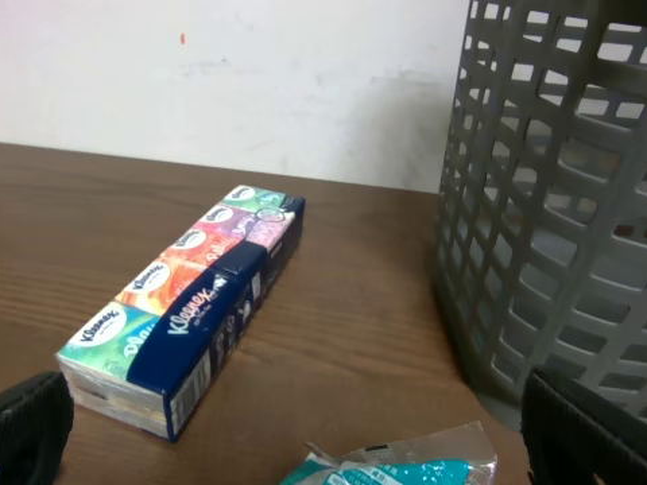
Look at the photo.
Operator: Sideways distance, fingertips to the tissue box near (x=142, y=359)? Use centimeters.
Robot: 7.7 left
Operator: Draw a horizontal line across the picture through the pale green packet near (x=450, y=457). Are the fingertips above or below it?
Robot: above
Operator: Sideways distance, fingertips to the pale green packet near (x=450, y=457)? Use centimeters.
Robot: 7.3 right
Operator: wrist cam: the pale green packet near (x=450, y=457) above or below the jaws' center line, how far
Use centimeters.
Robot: 8.7 down
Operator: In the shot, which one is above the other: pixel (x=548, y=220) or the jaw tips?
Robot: pixel (x=548, y=220)
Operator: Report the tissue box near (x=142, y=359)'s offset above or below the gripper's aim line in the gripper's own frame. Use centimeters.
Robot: 9.7 down
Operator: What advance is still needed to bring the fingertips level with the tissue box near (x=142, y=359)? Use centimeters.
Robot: 12.4
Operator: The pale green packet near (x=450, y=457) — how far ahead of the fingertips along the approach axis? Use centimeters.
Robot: 5.2
